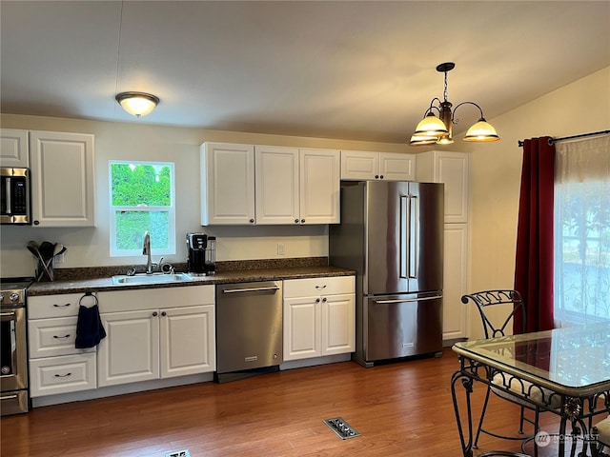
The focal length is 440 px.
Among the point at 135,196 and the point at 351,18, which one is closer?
the point at 351,18

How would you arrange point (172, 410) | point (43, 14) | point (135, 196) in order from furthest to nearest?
point (135, 196) → point (172, 410) → point (43, 14)

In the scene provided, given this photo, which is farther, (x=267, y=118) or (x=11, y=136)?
(x=267, y=118)

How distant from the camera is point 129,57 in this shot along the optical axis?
8.83ft

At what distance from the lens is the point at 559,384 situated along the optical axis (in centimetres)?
177

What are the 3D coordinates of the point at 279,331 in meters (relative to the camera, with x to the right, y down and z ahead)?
(-0.22, 0.90, 3.82)

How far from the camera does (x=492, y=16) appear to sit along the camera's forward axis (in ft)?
8.54

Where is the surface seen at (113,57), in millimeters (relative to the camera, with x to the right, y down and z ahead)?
(-1164, -1042, 2682)

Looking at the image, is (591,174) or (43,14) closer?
(43,14)

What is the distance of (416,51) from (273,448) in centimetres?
267

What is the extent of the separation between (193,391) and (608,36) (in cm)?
392

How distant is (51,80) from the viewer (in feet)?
9.65

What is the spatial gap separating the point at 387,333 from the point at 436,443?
1.41 m

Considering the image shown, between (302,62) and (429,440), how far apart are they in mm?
2568

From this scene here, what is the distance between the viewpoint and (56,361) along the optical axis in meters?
3.13

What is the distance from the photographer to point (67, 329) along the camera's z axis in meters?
3.15

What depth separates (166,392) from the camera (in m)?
3.45

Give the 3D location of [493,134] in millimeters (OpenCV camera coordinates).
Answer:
(1129, -563, 2641)

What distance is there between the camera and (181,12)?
2303mm

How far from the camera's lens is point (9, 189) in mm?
3135

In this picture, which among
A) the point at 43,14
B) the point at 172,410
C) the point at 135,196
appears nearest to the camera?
the point at 43,14

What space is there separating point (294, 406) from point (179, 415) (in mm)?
814

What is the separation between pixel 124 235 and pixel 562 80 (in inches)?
154
